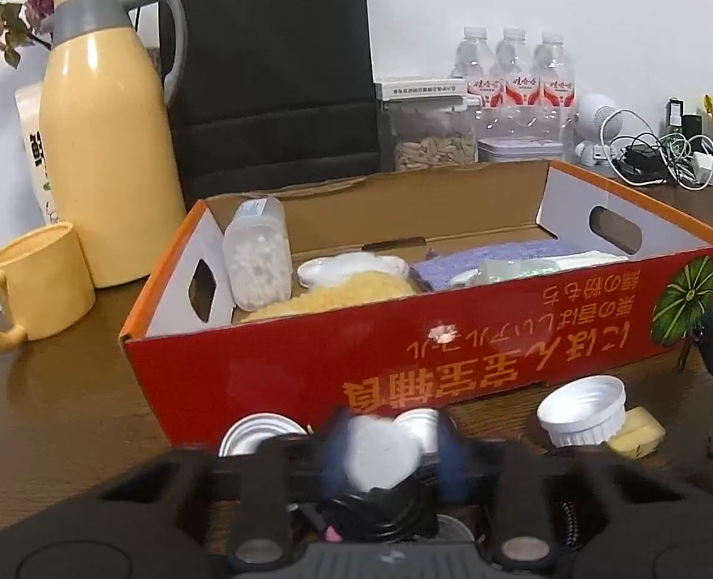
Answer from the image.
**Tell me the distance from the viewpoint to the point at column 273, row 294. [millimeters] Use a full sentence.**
The z-distance from the camera to the point at column 273, row 294 is 325 millimeters.

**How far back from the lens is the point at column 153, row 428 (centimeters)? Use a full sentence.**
Seen from the camera, the point at column 153, row 428 lies at a depth of 22.5 centimeters.

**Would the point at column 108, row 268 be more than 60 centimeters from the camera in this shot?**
no

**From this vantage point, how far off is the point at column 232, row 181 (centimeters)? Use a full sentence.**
Seen from the camera, the point at column 232, row 181 lies at a depth of 53.1 centimeters.

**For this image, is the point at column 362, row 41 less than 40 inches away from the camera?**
yes

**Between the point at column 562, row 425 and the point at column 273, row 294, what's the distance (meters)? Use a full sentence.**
The Euclidean distance from the point at column 562, row 425 to the point at column 273, row 294 measures 0.219 meters.

